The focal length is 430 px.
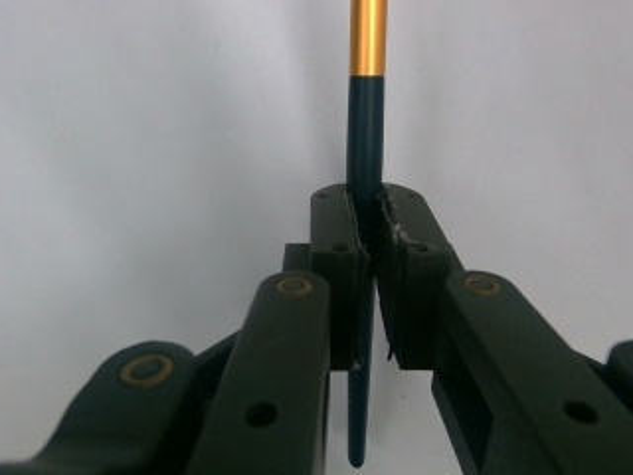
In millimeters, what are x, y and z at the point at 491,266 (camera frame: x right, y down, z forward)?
(52, 9, 125)

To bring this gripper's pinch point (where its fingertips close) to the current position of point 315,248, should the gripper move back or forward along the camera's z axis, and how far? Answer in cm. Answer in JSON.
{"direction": "back", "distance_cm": 3.2}

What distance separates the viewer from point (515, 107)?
116 millimetres

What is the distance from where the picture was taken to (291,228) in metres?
0.12

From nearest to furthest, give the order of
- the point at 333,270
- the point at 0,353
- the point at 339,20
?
1. the point at 333,270
2. the point at 339,20
3. the point at 0,353

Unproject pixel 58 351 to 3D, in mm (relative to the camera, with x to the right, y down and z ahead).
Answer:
(-79, 35, 135)

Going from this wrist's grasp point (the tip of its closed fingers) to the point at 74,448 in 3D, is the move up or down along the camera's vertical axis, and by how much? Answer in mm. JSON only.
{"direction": "down", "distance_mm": 17}

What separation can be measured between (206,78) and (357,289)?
7.5 centimetres

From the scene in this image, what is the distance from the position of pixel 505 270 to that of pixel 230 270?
0.08m

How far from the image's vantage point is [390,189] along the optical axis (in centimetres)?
9.7

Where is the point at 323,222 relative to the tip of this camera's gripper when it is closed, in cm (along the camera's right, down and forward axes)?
(-1.3, -0.9, -2.4)

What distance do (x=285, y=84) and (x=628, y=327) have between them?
127mm

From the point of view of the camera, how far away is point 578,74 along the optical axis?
11.4 centimetres

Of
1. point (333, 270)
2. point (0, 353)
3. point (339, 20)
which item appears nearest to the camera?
point (333, 270)

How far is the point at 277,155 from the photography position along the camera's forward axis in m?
0.12

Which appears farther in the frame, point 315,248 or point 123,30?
point 123,30

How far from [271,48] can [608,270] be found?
117 millimetres

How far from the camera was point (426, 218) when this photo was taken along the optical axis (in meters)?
0.09

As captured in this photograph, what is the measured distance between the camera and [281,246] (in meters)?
0.13

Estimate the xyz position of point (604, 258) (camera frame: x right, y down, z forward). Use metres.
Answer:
(0.087, 0.006, 0.124)

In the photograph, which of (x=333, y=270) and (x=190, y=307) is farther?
(x=190, y=307)

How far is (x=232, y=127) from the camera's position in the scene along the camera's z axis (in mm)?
120

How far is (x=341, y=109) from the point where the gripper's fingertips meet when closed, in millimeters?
43

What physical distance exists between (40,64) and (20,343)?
0.269ft

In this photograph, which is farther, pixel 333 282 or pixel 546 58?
pixel 546 58

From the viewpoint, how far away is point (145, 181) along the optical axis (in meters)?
0.12
